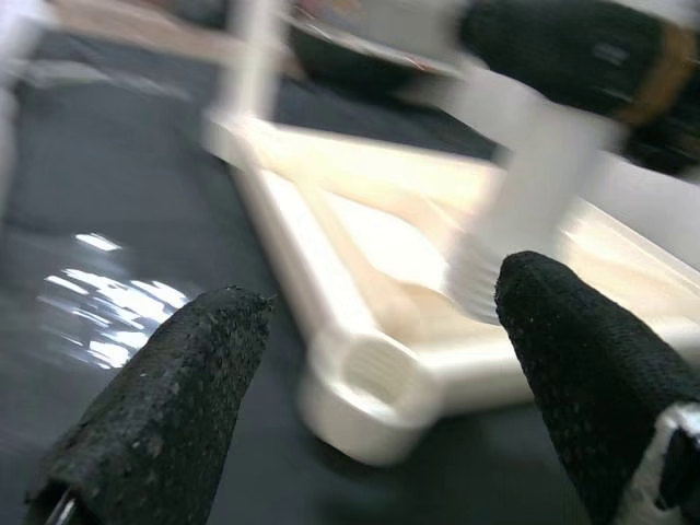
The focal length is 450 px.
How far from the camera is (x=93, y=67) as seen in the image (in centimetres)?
56.6

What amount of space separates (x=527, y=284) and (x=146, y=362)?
70 mm

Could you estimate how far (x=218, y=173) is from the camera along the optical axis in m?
0.449

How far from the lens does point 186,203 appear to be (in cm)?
37.8

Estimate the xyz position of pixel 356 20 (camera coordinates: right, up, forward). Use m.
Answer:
(0.001, 0.497, 0.892)

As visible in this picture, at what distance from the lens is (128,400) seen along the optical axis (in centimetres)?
5.8

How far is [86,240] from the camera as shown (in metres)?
0.298

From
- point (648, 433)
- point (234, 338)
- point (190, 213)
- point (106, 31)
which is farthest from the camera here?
point (106, 31)

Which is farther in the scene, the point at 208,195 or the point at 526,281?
the point at 208,195

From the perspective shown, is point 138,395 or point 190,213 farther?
point 190,213

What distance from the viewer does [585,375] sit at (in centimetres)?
6.9

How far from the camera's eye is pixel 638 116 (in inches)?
6.44

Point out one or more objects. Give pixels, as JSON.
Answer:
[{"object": "socket", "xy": [366, 384]}]

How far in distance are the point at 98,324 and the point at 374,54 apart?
2.617 ft

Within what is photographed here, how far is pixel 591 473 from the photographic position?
67 millimetres

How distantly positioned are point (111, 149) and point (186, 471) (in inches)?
16.78

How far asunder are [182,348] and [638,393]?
6.6 cm

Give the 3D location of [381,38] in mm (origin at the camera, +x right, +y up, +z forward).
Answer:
(51, 454, 884)
